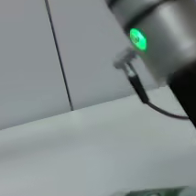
How far does the camera sit from the spot at pixel [3, 79] in inches?
35.5

How far away from the viewer does the spot at pixel [150, 23] sit in inches?
15.9

What's the depth of the spot at pixel [41, 48] in this frame in inches?
35.5

The spot at pixel [133, 186] — depth in inches?
24.2

So how far away from us is the spot at pixel [67, 44] in this picture in inches?
35.8

Distance from camera to the spot at pixel [21, 143]: does it exceed 67 inches?
No.

Find the real distance, not the image one, between the spot at pixel [133, 186] and the spot at pixel [21, 143]. (Unit: inches)
10.4

